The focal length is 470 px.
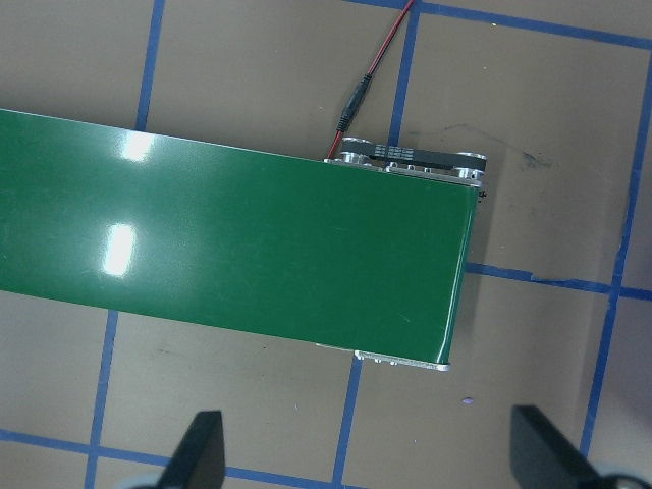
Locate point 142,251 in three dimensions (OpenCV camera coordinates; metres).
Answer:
(-0.159, 0.008, 0.393)

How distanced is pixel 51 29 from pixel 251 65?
19.6cm

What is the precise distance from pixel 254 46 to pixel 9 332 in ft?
1.214

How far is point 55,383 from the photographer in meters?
0.466

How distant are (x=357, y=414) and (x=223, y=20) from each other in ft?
1.324

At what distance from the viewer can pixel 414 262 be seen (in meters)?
0.392

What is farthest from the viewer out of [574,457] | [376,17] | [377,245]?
[376,17]

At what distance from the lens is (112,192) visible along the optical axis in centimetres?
39.1

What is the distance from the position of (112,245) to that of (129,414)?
0.185 metres

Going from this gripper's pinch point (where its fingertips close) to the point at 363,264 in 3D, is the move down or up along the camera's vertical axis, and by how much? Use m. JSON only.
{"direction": "up", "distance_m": 0.041}

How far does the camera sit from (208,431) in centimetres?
13.0

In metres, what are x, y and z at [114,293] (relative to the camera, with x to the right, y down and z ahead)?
(-0.182, 0.044, 0.395)

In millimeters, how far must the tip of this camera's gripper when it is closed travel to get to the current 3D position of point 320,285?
235

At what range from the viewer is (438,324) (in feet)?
1.292

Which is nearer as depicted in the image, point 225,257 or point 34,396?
point 225,257

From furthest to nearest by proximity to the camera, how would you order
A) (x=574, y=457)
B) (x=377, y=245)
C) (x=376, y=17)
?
(x=376, y=17) > (x=377, y=245) > (x=574, y=457)

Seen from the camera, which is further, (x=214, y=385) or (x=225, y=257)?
(x=214, y=385)

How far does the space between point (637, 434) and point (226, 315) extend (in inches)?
16.57

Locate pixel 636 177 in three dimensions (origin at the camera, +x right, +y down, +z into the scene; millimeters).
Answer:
(295, -62, 456)

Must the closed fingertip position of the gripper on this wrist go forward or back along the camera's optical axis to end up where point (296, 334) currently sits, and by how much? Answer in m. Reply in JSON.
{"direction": "forward", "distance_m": 0.234}

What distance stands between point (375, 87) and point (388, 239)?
159 mm

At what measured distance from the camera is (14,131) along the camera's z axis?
0.389 m

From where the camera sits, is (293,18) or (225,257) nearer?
(225,257)

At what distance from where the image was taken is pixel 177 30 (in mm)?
450

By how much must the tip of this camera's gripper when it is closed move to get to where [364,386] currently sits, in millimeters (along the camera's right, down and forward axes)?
(21, 83, 306)

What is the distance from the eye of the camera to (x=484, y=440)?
0.468m

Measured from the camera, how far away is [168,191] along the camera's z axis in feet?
1.283
